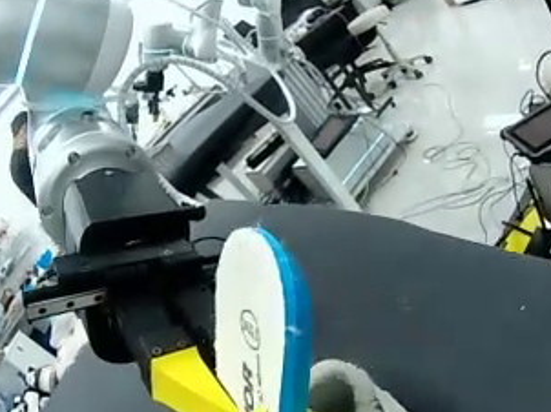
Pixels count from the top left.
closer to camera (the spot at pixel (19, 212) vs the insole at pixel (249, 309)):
The insole at pixel (249, 309)
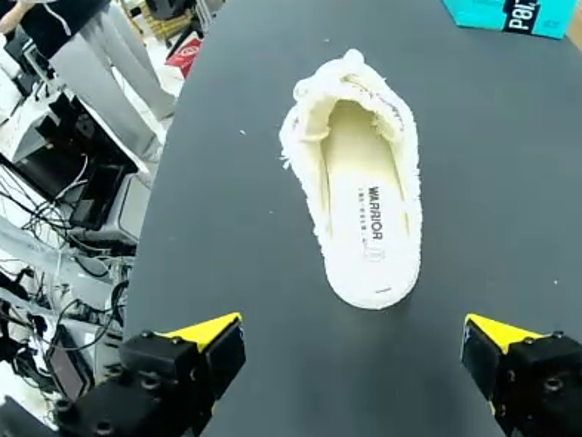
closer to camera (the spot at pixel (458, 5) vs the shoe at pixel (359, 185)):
The shoe at pixel (359, 185)
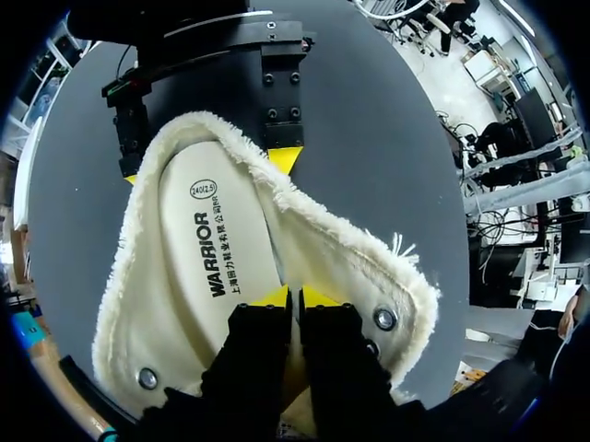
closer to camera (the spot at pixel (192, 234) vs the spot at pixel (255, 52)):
The spot at pixel (192, 234)
